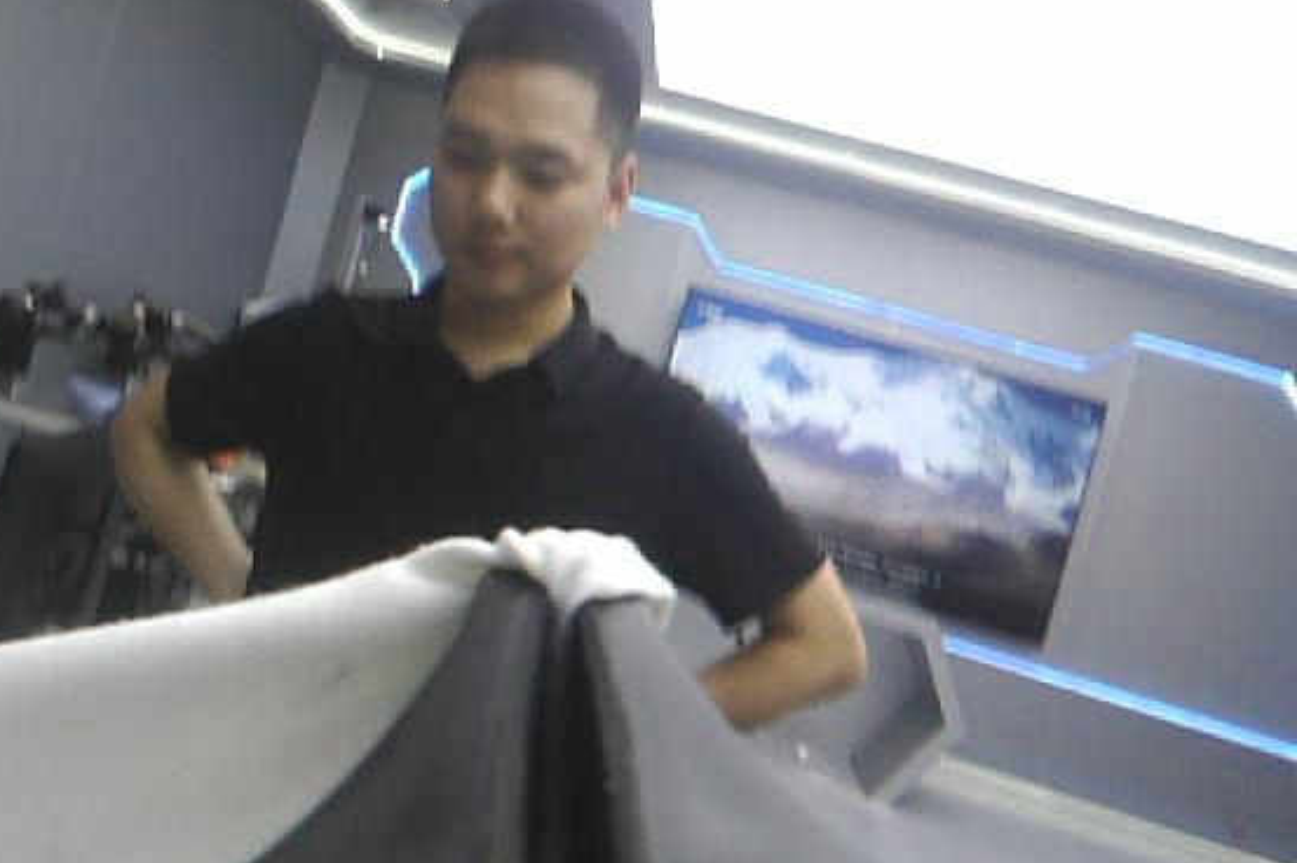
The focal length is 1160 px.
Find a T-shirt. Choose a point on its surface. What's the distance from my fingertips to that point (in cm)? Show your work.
Where the fingertips would meet: pixel (556, 650), depth ≈ 12.2 cm
T-shirt: pixel (392, 453), depth ≈ 108.4 cm
Ahead = object depth − fingertip depth = 108.4 − 12.2 = 96.2 cm
Right of the fingertips ≈ -14.3 cm
Down from the fingertips ≈ 6.9 cm
Distance = √(ahead² + right² + down²) = √(96.2² + (-14.3)² + 6.9²) = 97.5 cm
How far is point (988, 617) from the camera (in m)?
5.015
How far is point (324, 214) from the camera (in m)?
5.707
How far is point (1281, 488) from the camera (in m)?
4.922
